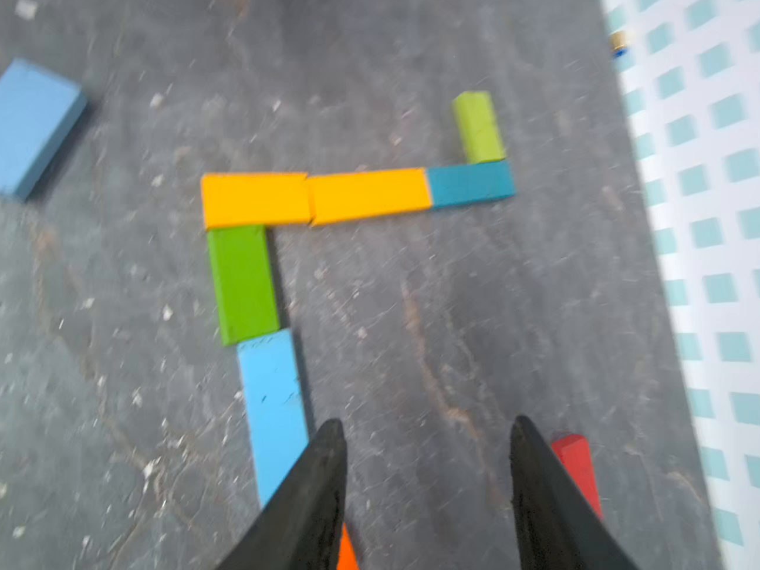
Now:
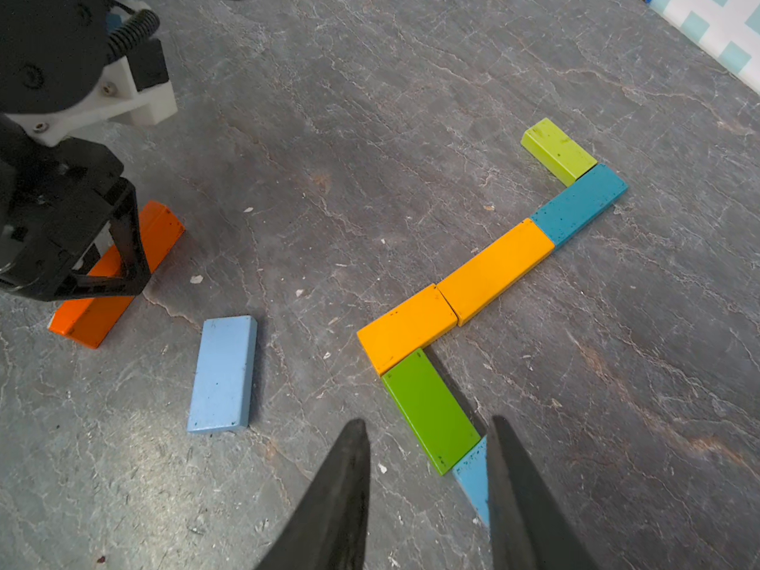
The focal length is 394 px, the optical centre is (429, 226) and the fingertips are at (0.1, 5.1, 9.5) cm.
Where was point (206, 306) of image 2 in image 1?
[26, 44]
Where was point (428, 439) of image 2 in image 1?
[227, 308]
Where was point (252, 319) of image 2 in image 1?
[81, 94]
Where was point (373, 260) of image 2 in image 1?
[256, 118]
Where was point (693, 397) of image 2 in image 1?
[469, 377]
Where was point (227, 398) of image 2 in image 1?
[9, 161]
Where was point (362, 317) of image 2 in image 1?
[216, 164]
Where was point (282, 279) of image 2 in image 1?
[142, 75]
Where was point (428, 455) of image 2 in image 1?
[220, 321]
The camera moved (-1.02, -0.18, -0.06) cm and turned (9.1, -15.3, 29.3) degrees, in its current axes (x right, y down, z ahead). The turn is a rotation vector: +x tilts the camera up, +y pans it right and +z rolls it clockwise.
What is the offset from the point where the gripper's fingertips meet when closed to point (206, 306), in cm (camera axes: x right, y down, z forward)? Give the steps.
In image 1: (26, 44)
Lens distortion: small, but non-square pixels can throw off triangulation
Depth ~ 26.8 cm
Right of the camera ~ -15.2 cm
Down from the camera ~ 5.1 cm
From the fingertips = (right, down, depth) - fingertips = (-15.2, 5.1, 26.8) - (0.1, 5.1, 9.5) = (-15.3, 0.0, 17.3) cm
Would closing now pinch that exact spot? no
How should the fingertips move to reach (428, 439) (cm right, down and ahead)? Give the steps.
In image 1: (227, 308)
Lens distortion: small, but non-square pixels can throw off triangulation
Depth ~ 22.6 cm
Right of the camera ~ -0.1 cm
Down from the camera ~ 11.4 cm
From the fingertips = (right, down, depth) - fingertips = (-0.1, 11.4, 22.6) - (0.1, 5.1, 9.5) = (-0.2, 6.3, 13.1) cm
Would closing now pinch that exact spot? no
